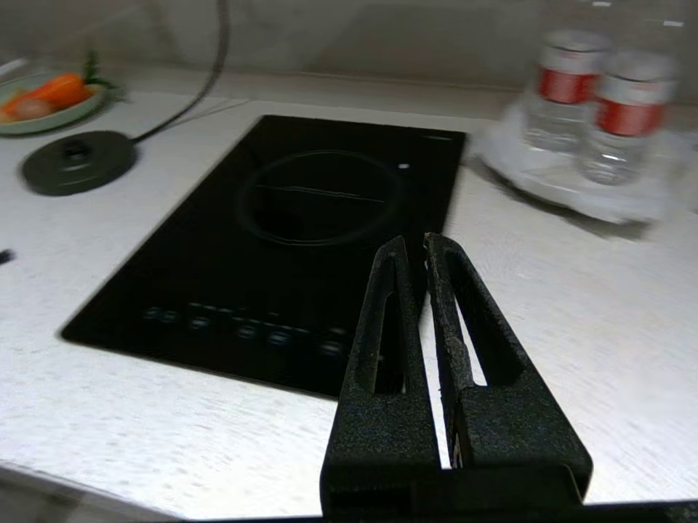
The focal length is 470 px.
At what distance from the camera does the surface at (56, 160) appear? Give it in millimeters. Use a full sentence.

The surface at (56, 160) is at a depth of 630 mm.

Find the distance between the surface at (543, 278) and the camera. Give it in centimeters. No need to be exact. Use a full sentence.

The z-distance from the camera to the surface at (543, 278) is 43 cm.

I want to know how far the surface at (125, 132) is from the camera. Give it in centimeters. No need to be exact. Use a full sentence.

Along the camera's viewing axis, the surface at (125, 132) is 71 cm out.

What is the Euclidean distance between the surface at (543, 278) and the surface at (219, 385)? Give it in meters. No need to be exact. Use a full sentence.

In the real scene, the surface at (543, 278) and the surface at (219, 385) are separated by 0.30 m, point to point.

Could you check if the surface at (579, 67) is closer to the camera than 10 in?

No

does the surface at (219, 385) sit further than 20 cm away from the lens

Yes

